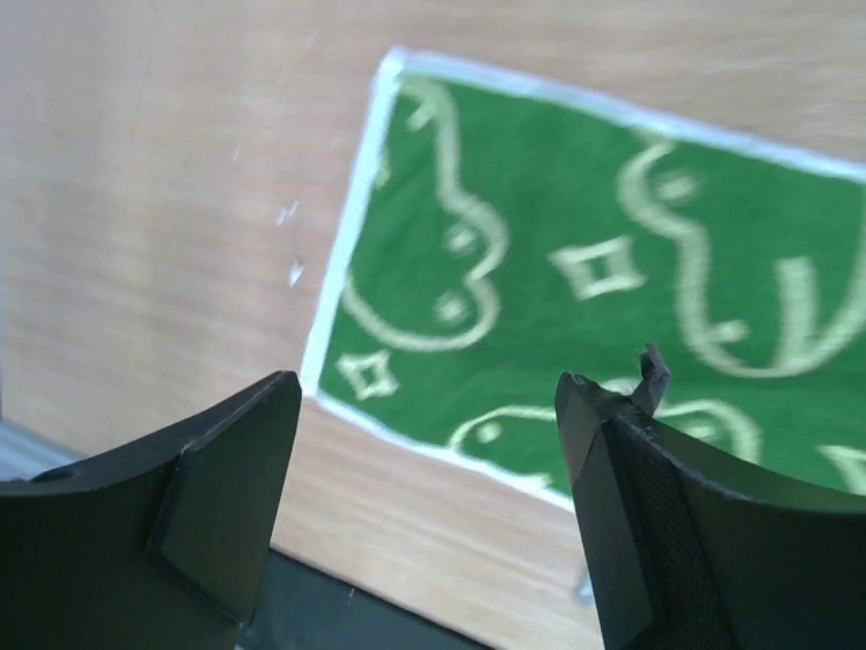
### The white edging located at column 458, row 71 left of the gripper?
No.

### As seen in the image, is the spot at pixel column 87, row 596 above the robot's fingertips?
No.

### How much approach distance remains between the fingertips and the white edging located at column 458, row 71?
About 234 millimeters, forward only.

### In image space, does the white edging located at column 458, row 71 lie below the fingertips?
No.

